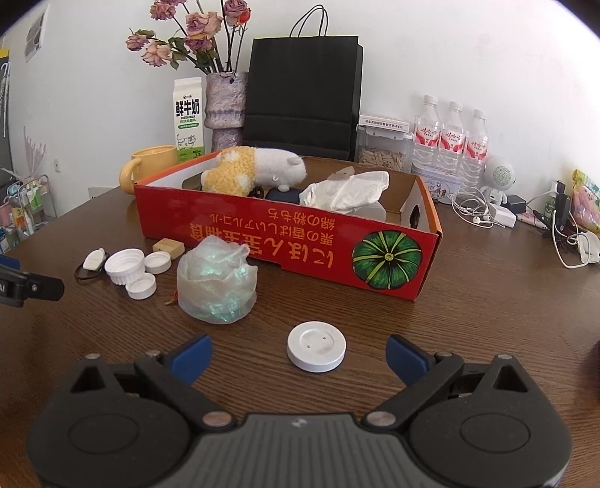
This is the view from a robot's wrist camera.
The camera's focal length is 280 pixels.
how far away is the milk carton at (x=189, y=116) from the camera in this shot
55.7 cm
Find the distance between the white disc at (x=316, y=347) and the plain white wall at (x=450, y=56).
69.6 cm
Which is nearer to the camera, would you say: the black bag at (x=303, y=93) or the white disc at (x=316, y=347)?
the white disc
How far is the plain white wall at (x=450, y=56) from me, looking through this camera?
43.4 cm
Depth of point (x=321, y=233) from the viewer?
23.3 cm
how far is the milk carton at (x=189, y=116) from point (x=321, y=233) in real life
54.8 cm
